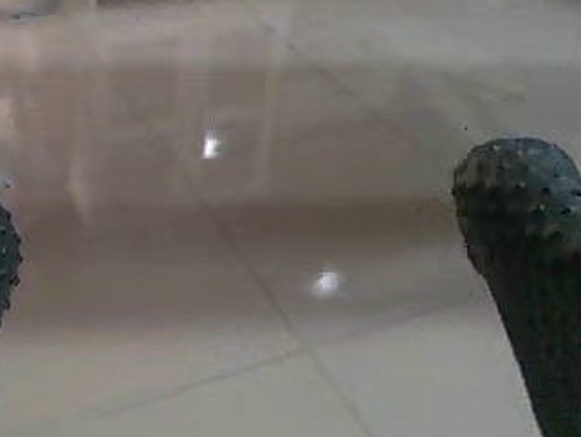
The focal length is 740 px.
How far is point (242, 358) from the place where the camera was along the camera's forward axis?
3.533ft

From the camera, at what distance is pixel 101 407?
0.971m

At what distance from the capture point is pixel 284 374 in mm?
1069

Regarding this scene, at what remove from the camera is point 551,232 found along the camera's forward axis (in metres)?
0.087

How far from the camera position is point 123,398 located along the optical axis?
98.7 centimetres

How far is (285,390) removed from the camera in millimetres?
1048

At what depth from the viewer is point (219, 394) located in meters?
1.023

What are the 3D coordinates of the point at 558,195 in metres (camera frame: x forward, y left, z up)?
(0.091, -0.031, 0.003)

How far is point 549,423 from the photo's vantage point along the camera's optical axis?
88mm

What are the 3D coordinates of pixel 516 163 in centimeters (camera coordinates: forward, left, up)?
(9.9, -2.9, 0.7)

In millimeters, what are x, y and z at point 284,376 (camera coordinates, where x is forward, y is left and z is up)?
(1067, 12, -221)

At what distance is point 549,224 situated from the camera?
0.088 metres
